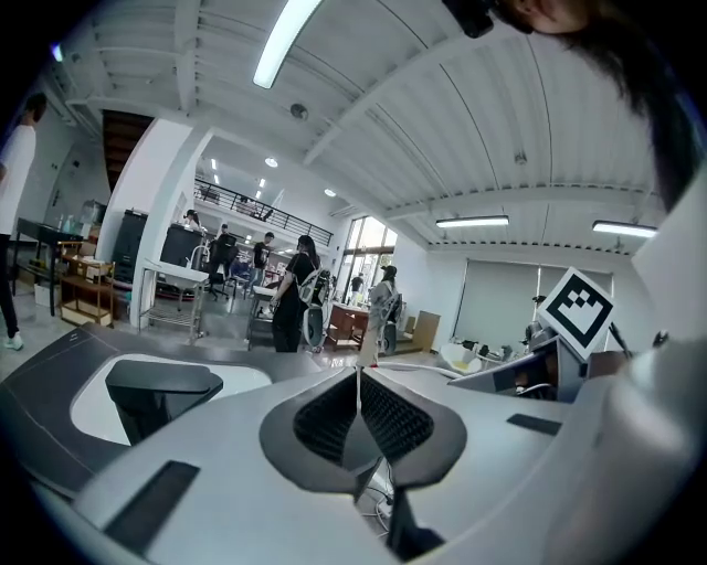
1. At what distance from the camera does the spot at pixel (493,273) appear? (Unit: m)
3.248 meters
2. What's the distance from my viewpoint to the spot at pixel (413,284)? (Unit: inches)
175.6 inches
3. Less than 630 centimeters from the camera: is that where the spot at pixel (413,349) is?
yep
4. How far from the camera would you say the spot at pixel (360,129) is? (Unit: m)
1.490 meters
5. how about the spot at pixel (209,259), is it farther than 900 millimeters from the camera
yep
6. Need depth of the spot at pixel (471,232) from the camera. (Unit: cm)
300.6 centimeters
